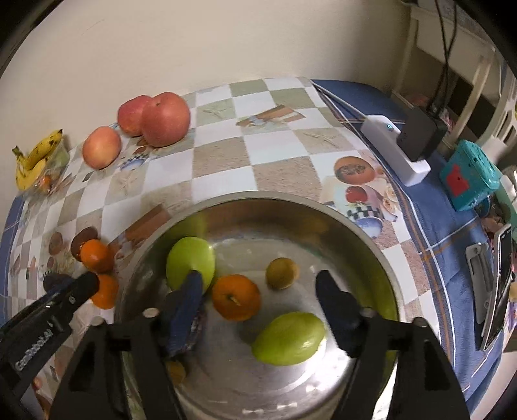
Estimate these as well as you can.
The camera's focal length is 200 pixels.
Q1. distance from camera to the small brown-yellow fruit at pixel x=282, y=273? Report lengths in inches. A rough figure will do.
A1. About 6 inches.

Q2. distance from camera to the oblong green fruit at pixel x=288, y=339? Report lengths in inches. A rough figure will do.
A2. About 4 inches.

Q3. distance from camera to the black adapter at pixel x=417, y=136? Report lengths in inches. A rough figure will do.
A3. About 6 inches.

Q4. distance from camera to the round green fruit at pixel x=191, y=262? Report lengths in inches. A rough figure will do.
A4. About 6 inches.

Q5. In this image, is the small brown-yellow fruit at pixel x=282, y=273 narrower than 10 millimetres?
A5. No

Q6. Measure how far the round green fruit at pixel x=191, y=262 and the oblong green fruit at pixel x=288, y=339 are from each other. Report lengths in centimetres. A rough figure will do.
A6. approx 9 centimetres

